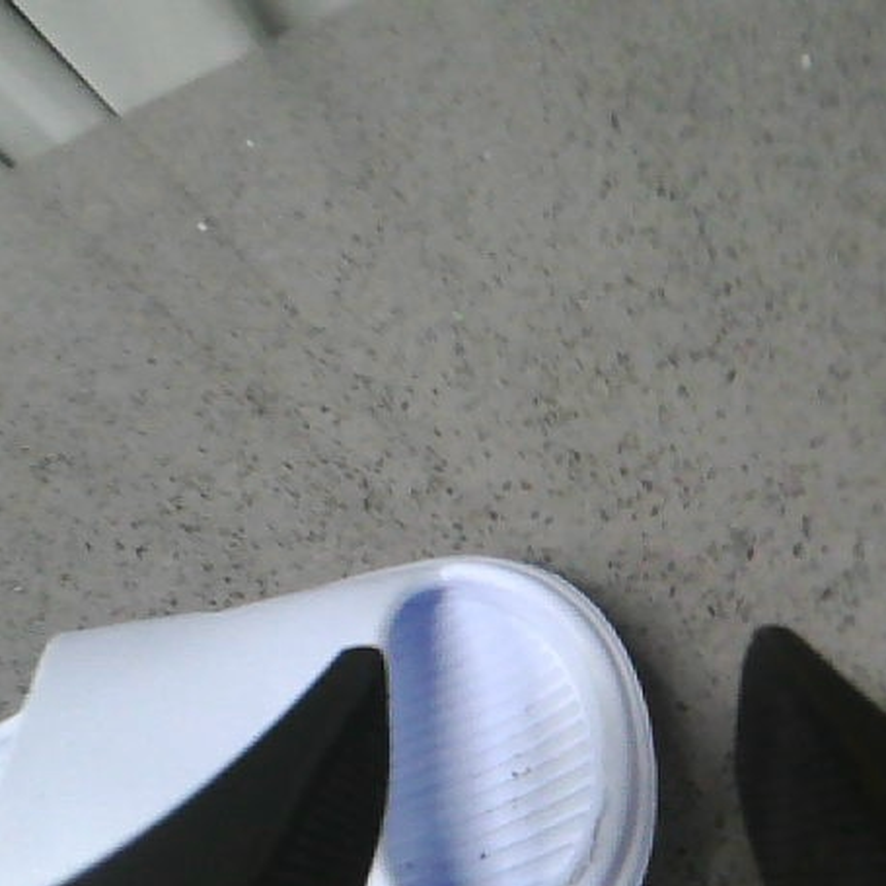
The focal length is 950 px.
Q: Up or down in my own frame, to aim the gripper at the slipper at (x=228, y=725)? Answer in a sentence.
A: In the gripper's frame, pointing straight at the slipper at (x=228, y=725) requires the gripper to move down.
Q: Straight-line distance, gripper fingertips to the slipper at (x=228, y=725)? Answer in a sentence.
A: The distance separating the slipper at (x=228, y=725) from the fingertips is 10 cm.
